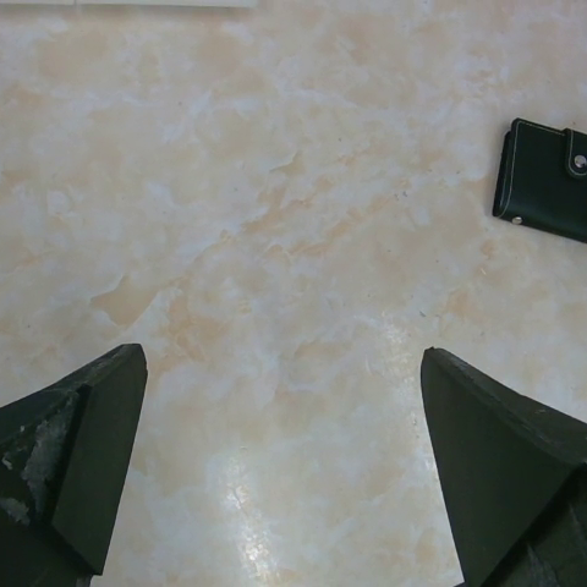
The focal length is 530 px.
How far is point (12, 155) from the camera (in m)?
0.348
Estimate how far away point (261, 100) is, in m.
0.380
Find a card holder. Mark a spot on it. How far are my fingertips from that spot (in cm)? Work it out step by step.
Where the fingertips would meet: at (279, 362), depth ≈ 14.9 cm
Card holder: at (563, 171), depth ≈ 38.7 cm
Forward = object depth - fingertip depth = 38.7 - 14.9 = 23.8 cm
Right of the fingertips ≈ 20.9 cm
Down from the fingertips ≈ -10.9 cm
Total distance = sqrt(forward^2 + right^2 + down^2) = sqrt(23.8^2 + 20.9^2 + (-10.9)^2) = 33.5 cm
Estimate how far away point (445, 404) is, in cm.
12.6
